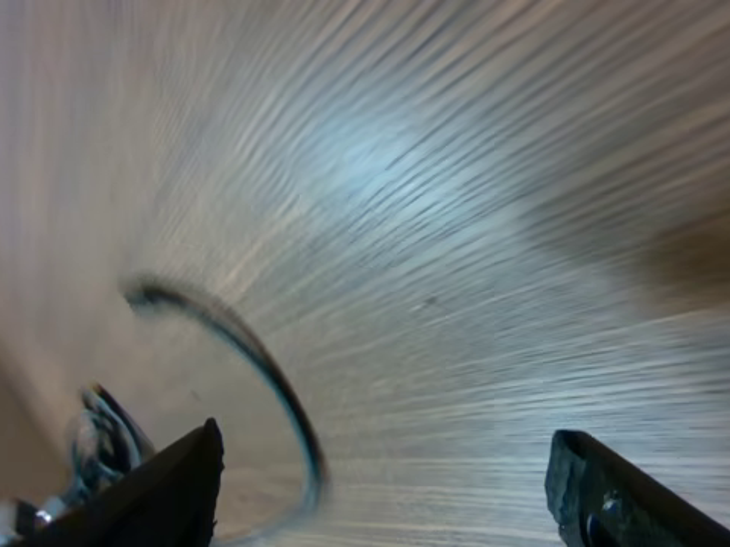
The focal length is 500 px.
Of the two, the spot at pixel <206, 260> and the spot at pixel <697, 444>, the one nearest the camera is the spot at pixel <697, 444>.
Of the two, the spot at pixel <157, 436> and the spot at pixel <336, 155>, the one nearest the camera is the spot at pixel <336, 155>.
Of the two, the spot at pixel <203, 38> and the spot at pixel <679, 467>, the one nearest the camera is the spot at pixel <679, 467>.
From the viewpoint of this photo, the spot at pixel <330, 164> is 141 mm away.
